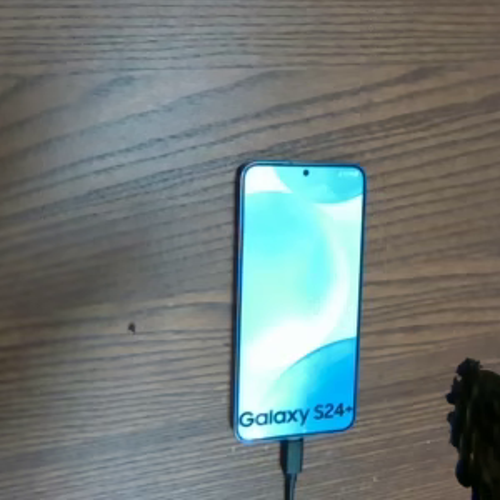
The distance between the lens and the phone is 302mm.
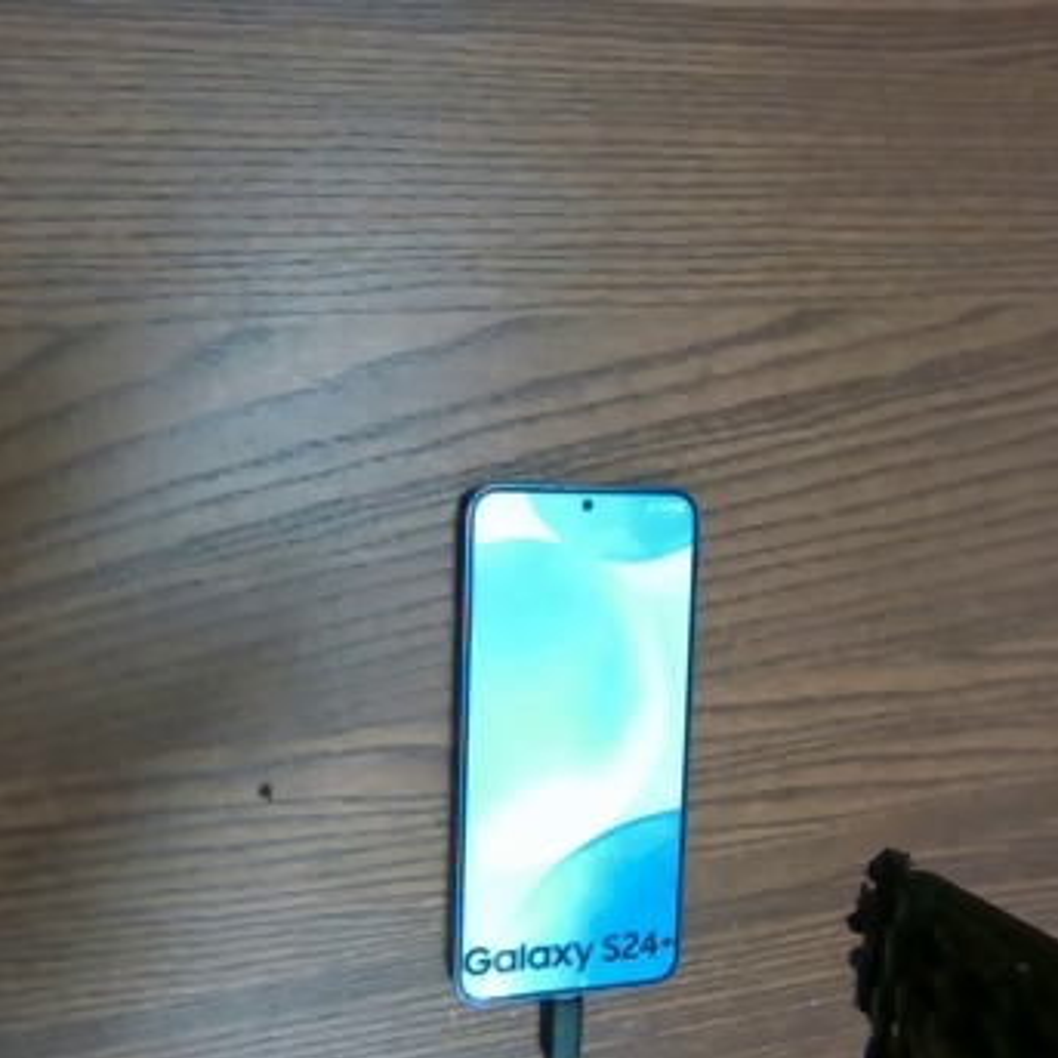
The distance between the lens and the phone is 302mm.
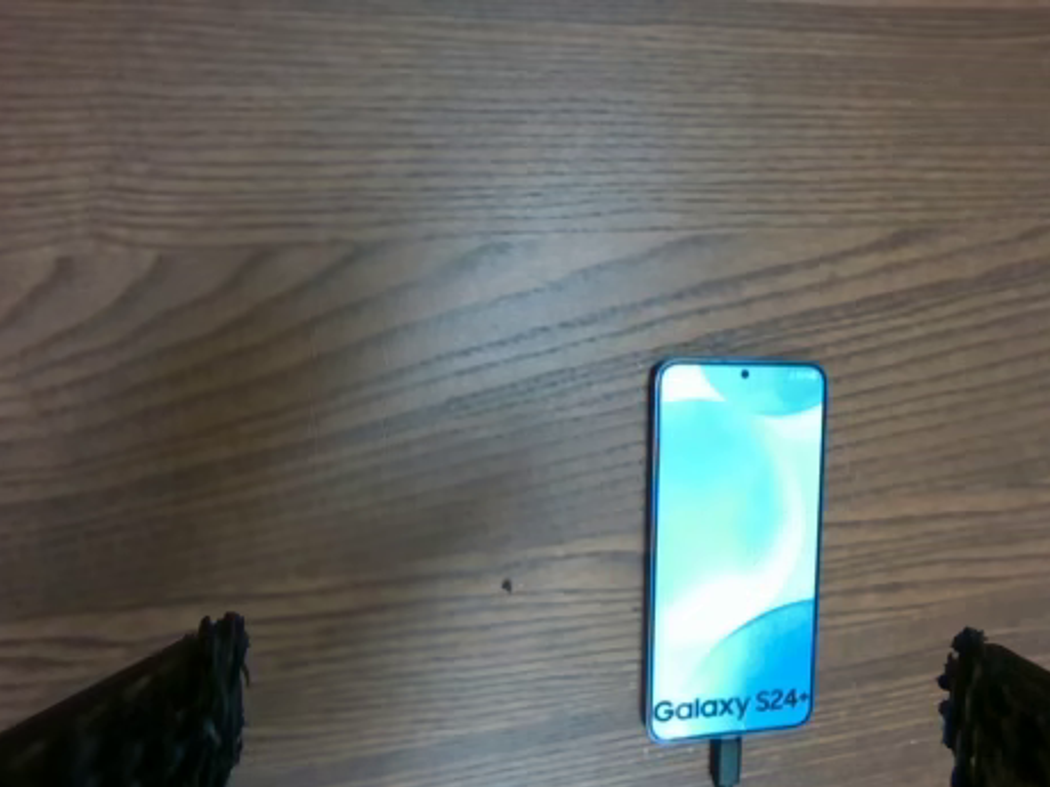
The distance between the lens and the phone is 302mm.
